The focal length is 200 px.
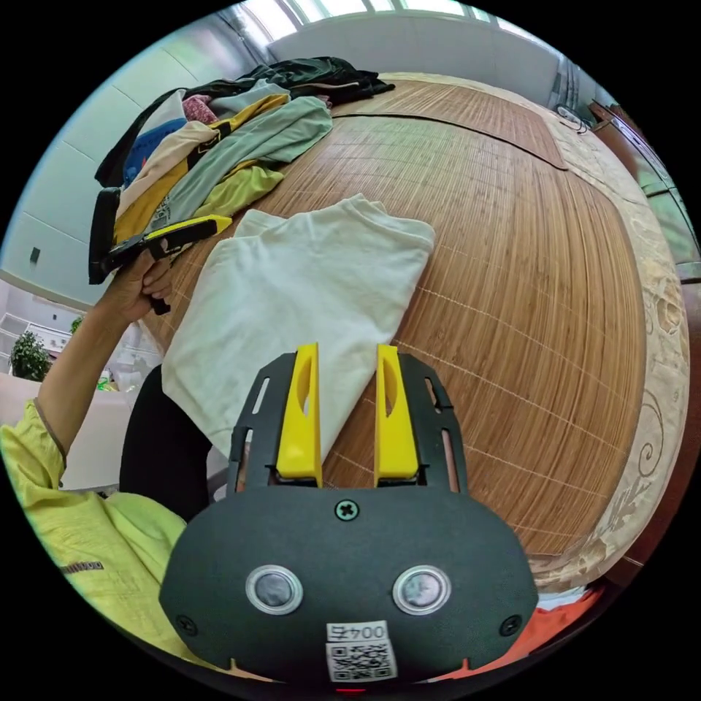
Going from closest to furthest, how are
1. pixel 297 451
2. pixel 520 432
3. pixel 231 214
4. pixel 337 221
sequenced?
pixel 297 451
pixel 520 432
pixel 337 221
pixel 231 214

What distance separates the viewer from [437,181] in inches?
8.22

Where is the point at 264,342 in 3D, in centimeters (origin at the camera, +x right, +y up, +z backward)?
(-9.4, 1.5, -20.6)

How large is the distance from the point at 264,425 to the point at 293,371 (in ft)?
0.099

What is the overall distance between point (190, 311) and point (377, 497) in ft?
1.027

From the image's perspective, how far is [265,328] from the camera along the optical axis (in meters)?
0.208

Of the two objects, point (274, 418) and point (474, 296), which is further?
point (474, 296)

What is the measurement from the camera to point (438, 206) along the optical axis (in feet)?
0.667

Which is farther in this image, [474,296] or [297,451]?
[474,296]

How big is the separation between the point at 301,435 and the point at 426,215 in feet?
0.866

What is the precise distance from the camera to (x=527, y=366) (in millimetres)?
158

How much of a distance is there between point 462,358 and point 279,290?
0.664 ft

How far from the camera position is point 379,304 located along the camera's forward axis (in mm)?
183

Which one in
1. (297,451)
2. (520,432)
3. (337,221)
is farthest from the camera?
(337,221)

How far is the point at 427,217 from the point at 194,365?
0.348 metres

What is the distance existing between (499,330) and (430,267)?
9.6cm

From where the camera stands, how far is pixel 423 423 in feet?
0.242

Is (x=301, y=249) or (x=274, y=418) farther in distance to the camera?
(x=301, y=249)

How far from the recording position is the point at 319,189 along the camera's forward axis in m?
0.254

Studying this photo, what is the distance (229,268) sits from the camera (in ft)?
0.755

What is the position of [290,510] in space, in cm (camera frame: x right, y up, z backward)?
(-1.7, -4.2, -4.4)

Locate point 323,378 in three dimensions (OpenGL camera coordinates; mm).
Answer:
(-28, -21, -188)

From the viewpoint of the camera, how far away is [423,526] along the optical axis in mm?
41
